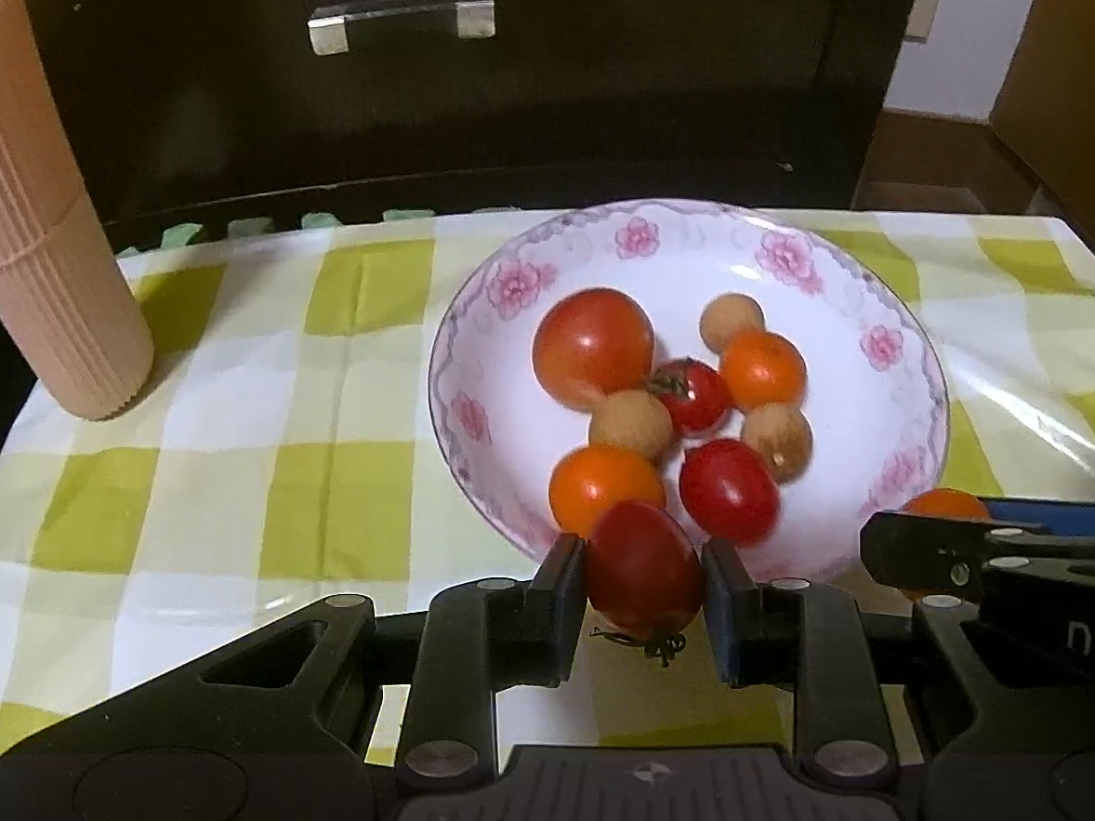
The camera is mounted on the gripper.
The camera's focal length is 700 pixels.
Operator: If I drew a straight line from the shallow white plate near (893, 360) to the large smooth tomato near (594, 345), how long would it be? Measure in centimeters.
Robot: 11.8 cm
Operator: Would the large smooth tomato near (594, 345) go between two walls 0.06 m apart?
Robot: yes
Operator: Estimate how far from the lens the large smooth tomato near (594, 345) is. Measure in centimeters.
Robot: 23.2 cm
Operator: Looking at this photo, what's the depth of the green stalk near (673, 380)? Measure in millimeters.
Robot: 235 mm
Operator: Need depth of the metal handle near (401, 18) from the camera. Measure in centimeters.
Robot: 27.9 cm
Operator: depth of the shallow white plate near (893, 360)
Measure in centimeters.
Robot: 26.1 cm
